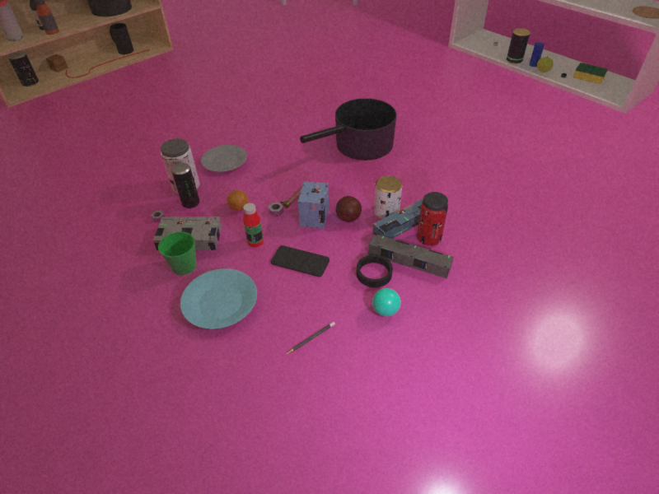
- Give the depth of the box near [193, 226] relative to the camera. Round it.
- 4ft
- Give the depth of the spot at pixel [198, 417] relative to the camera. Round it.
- 3ft
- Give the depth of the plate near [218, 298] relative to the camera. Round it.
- 4ft
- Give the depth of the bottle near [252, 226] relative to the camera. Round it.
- 4ft
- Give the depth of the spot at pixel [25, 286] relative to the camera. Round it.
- 4ft
